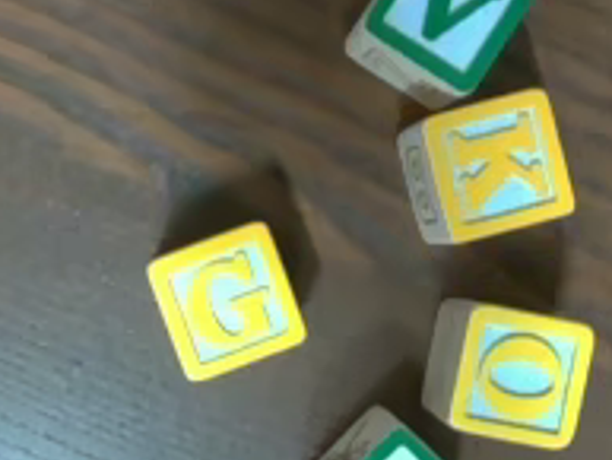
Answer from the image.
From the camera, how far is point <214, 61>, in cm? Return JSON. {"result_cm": 26.9}
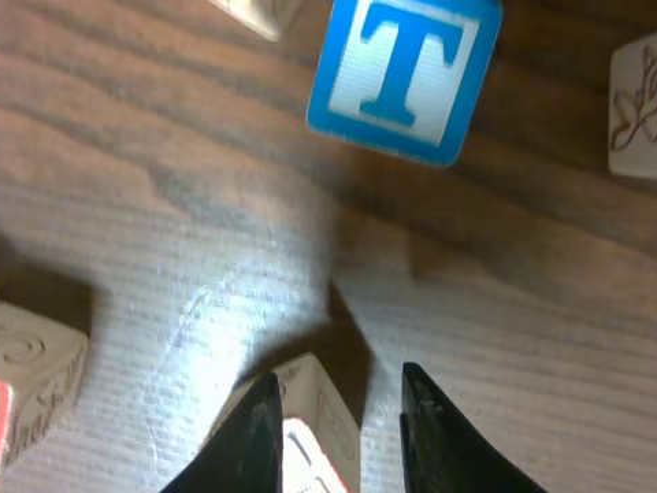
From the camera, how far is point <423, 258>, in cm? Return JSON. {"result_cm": 11.9}
